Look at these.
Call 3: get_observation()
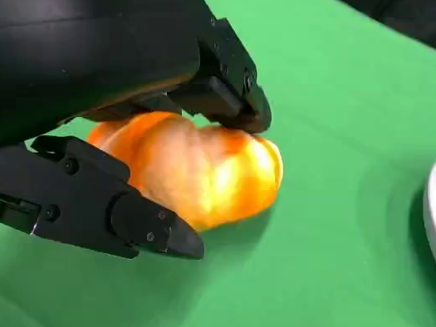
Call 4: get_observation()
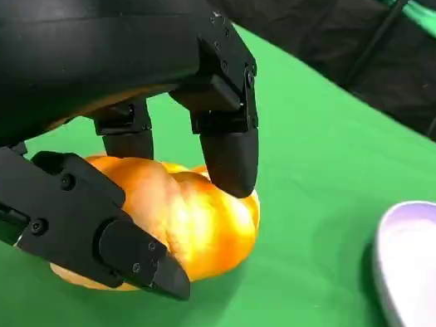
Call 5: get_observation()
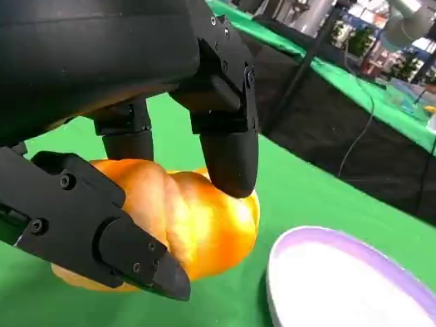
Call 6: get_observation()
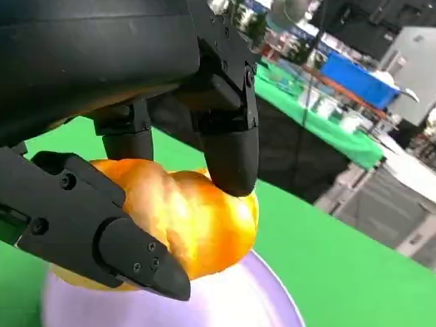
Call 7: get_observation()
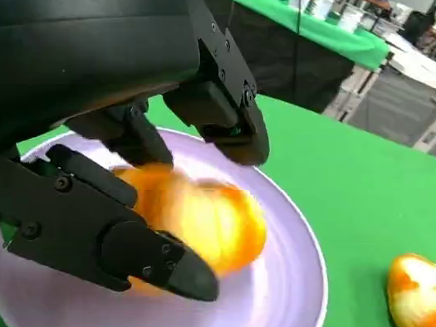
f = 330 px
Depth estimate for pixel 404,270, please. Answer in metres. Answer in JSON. {"result_m": 0.233}
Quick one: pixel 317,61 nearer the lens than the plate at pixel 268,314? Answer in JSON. {"result": false}
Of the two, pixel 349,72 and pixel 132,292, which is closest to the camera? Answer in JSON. {"result": "pixel 132,292"}
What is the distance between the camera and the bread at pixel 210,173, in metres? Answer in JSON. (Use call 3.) {"result_m": 0.144}
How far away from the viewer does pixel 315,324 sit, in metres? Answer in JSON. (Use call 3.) {"result_m": 0.163}
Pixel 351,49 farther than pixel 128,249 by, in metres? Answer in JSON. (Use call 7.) {"result_m": 0.771}
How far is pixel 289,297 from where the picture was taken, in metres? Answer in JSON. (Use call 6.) {"result_m": 0.276}
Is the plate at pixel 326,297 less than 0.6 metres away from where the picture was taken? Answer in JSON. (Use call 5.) {"result": true}
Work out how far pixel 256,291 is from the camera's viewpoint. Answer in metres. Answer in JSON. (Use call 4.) {"result_m": 0.185}
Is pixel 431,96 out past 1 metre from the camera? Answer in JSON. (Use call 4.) {"result": false}
